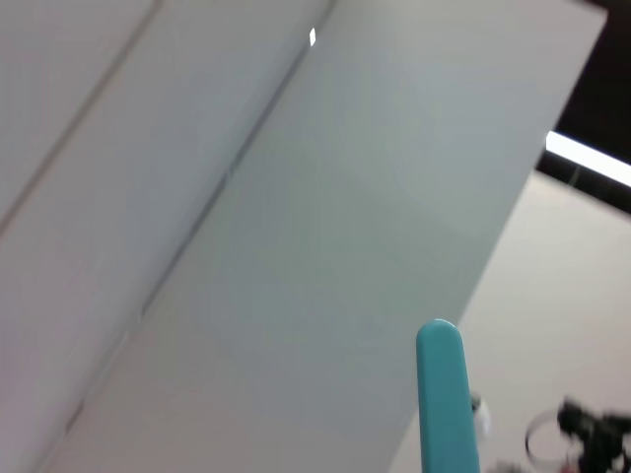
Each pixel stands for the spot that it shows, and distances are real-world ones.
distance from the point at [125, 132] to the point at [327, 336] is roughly 15.3in
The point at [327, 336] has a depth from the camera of 32.6in.
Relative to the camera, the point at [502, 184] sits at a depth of 33.4in.
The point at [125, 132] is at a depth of 23.9in.
